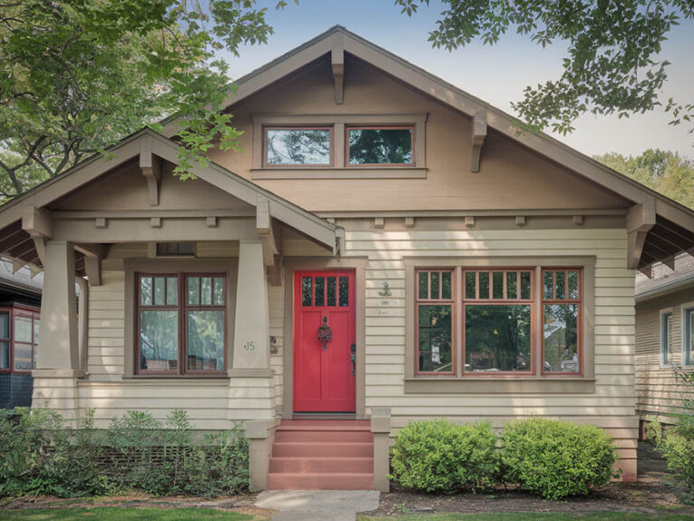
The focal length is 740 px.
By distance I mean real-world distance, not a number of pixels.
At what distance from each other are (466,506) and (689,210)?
549 cm

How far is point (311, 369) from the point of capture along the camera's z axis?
12.0 meters

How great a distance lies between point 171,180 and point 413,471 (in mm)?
5303

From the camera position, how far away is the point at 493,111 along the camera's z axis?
11264 millimetres

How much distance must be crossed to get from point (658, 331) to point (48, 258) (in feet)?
46.2

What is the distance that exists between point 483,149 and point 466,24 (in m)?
2.50

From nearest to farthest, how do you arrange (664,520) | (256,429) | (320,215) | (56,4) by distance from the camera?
(664,520) → (256,429) → (320,215) → (56,4)

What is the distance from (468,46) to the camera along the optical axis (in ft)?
44.1

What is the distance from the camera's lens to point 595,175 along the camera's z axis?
1101 centimetres

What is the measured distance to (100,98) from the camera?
1607 cm

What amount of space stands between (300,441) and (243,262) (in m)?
2.89

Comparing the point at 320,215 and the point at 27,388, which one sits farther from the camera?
the point at 27,388

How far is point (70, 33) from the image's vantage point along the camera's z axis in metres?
12.8

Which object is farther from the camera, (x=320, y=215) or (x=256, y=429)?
(x=320, y=215)

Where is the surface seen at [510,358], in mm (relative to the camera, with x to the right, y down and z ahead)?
(2589, 1561, 11655)

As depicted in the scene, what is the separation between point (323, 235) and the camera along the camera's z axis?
10086 millimetres

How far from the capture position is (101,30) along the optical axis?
10244 mm

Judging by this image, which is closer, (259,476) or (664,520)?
(664,520)

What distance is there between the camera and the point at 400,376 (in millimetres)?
11570

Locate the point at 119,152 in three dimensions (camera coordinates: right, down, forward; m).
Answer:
(-3.14, -1.48, 10.13)

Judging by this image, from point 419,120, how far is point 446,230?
1.84 meters

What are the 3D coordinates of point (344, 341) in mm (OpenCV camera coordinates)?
(-45, 1332, 12063)

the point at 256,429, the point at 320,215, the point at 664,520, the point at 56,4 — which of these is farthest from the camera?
the point at 56,4
